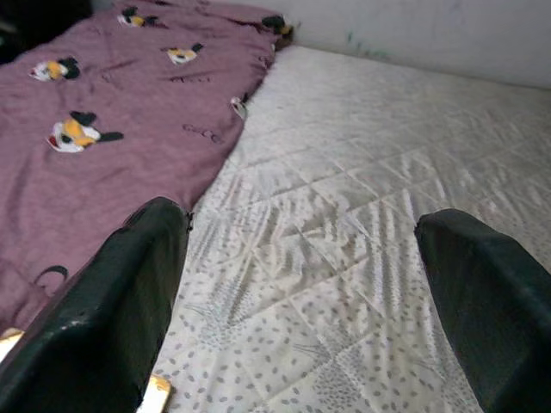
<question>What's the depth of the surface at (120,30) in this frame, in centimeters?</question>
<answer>Approximately 109.0 centimeters</answer>
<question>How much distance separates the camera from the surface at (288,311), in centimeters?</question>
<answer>Approximately 47.9 centimeters</answer>
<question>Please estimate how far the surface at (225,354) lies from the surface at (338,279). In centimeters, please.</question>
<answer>Approximately 20.0 centimeters</answer>
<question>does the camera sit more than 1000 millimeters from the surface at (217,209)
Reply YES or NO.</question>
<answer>NO</answer>
